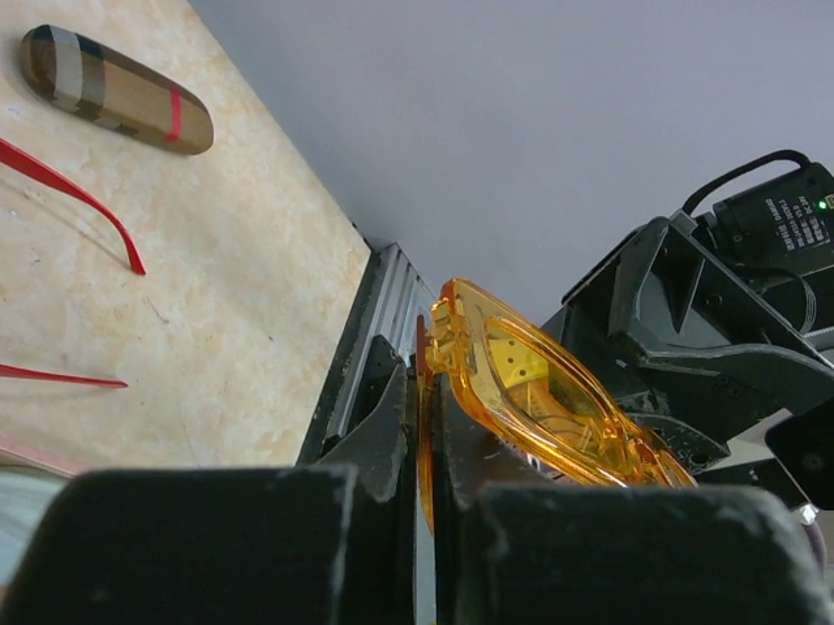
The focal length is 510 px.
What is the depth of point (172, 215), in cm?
45.7
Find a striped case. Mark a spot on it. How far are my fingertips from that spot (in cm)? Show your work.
Where the fingertips would meet: pixel (426, 379), depth ≈ 14.9 cm
Striped case: pixel (91, 81), depth ≈ 38.7 cm
Forward = object depth − fingertip depth = 38.7 − 14.9 = 23.8 cm
Right of the fingertips ≈ -25.6 cm
Down from the fingertips ≈ -19.8 cm
Total distance = √(forward² + right² + down²) = √(23.8² + (-25.6)² + (-19.8)²) = 40.2 cm
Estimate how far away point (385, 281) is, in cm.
77.5
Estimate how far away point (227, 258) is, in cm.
50.2
